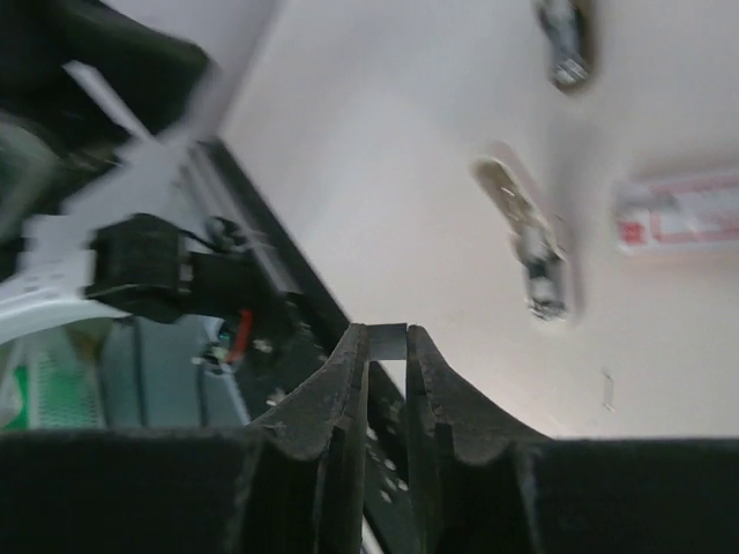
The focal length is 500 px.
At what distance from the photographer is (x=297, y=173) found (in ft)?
1.685

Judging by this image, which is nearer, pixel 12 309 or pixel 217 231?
pixel 12 309

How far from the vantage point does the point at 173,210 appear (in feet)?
2.406

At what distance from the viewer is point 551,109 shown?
0.309 meters

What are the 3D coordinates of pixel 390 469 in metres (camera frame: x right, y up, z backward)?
(0.016, -0.137, -0.352)

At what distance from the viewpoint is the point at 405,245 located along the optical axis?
382mm

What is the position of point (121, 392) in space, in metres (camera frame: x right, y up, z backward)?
(-0.367, -0.172, -0.753)

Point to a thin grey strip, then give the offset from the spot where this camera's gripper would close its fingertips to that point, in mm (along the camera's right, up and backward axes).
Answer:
[388, 339], offset (0, -1, 6)

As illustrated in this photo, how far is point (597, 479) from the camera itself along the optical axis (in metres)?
0.031

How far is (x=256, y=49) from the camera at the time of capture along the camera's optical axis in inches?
26.85

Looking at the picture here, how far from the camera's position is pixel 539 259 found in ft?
0.909

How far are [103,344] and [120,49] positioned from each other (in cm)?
73.4

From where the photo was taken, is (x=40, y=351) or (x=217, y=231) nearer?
(x=217, y=231)

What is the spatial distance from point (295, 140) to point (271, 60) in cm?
14.1

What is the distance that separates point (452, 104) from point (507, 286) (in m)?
0.153

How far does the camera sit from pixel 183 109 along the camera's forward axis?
25.2 cm

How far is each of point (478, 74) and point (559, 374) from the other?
22.2cm
